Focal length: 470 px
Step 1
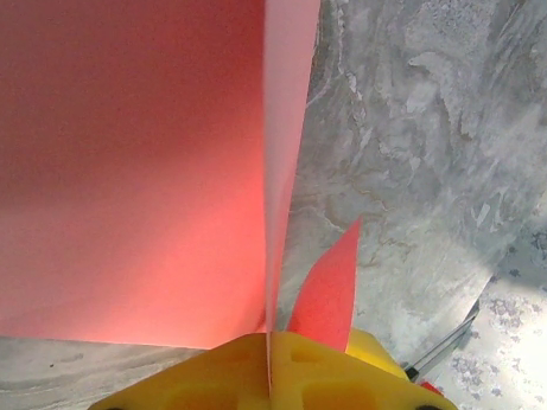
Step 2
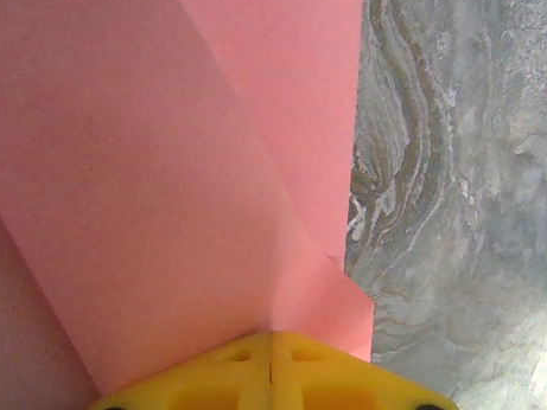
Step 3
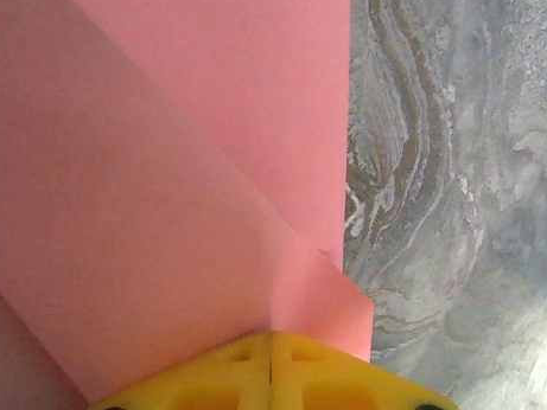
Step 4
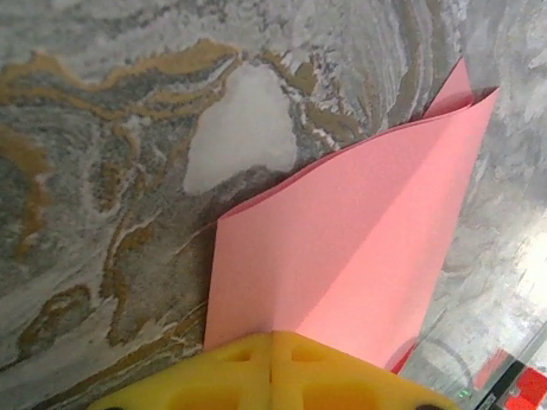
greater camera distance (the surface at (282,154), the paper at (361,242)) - the paper at (361,242)
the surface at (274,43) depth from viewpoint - 0.061 meters
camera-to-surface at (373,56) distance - 0.078 meters
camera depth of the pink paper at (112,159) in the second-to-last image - 0.058 meters
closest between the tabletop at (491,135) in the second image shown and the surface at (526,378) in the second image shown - the tabletop at (491,135) in the second image shown
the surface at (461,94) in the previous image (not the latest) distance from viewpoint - 0.120 meters
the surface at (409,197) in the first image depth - 0.253 meters
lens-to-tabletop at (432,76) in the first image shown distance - 0.197 meters
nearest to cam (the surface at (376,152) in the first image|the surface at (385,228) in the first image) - the surface at (376,152) in the first image
